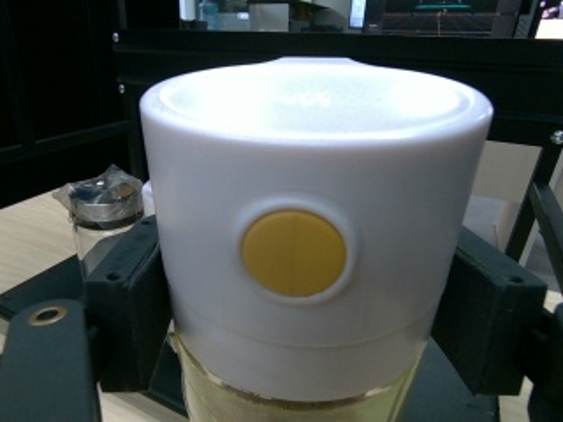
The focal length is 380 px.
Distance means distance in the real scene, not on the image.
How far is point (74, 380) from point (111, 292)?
0.055 feet

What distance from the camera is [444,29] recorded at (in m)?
1.635

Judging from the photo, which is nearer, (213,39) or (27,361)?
(27,361)

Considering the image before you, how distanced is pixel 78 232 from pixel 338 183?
0.930 ft

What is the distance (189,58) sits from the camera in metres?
0.349

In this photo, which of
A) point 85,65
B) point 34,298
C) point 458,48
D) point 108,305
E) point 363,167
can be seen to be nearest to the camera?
point 363,167

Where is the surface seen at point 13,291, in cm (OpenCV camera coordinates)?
(-24.3, 7.3, 33.0)

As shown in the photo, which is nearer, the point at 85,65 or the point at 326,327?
the point at 326,327

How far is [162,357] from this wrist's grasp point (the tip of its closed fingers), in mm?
215

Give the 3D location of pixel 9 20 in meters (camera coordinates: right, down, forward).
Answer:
(-0.207, -0.146, 0.278)

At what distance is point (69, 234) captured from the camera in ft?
1.488

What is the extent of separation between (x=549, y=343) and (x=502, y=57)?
246 millimetres

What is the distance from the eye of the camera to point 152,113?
5.0cm

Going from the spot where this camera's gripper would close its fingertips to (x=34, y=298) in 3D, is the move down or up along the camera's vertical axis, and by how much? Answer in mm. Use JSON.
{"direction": "down", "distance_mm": 71}

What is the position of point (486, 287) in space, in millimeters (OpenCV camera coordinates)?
(36, 13, 69)

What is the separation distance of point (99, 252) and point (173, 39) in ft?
0.674

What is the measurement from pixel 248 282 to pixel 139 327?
1.12 inches

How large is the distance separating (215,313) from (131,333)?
1.9 cm

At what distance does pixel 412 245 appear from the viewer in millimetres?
51

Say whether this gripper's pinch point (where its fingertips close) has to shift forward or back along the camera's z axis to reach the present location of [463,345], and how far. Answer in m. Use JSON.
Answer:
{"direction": "back", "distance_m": 0.038}

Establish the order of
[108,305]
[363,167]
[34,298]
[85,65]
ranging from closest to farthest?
[363,167] < [108,305] < [34,298] < [85,65]

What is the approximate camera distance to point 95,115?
4.311 ft

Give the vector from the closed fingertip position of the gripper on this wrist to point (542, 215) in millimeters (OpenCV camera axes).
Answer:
(152, -4, 121)

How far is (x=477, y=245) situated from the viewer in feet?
0.261

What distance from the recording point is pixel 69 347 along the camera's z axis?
0.179 feet

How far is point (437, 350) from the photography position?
30.2 centimetres

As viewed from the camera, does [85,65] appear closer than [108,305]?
No
